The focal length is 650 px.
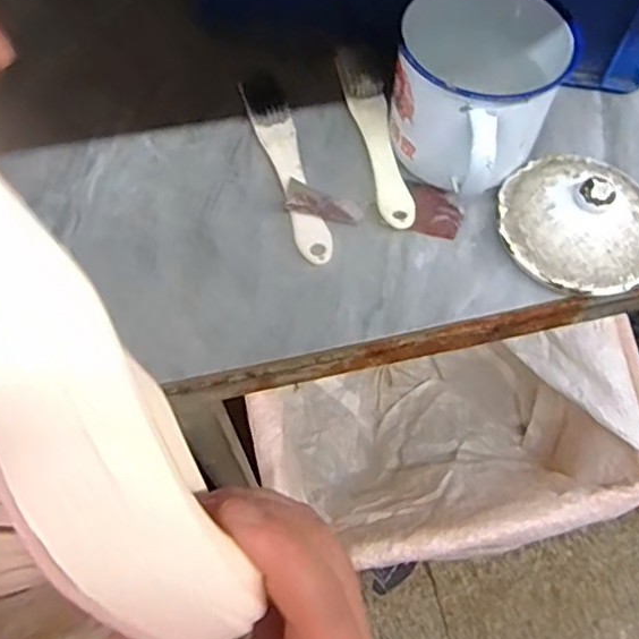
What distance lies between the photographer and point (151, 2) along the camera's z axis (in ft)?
1.719

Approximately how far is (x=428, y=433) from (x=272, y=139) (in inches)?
29.26

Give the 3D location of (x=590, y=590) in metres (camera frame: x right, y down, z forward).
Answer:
(0.500, 0.496, 1.223)

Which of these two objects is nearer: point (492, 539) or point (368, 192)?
point (368, 192)

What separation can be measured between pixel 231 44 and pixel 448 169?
0.675 ft

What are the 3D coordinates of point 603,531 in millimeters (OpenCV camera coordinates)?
(543, 403, 1260)

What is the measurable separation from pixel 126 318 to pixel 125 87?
194mm

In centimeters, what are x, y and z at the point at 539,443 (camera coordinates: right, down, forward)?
(32.8, 18.2, 97.1)

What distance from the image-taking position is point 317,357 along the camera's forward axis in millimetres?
390

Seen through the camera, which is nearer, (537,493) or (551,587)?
(537,493)

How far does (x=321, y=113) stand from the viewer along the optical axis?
46.0cm

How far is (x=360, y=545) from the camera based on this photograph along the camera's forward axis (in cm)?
76.6

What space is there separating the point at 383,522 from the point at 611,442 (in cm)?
31.0

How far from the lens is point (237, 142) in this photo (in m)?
0.449

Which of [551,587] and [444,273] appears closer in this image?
[444,273]

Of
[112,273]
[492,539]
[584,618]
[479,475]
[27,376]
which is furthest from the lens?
[584,618]

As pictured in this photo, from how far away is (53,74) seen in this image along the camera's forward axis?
47.1 centimetres

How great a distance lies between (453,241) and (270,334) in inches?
5.21

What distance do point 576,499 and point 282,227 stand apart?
22.43 inches

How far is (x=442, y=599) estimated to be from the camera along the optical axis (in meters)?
1.206

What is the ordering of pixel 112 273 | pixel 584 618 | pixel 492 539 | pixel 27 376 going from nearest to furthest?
pixel 27 376, pixel 112 273, pixel 492 539, pixel 584 618

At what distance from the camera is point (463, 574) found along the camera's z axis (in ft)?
4.016

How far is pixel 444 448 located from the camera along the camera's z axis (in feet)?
3.453
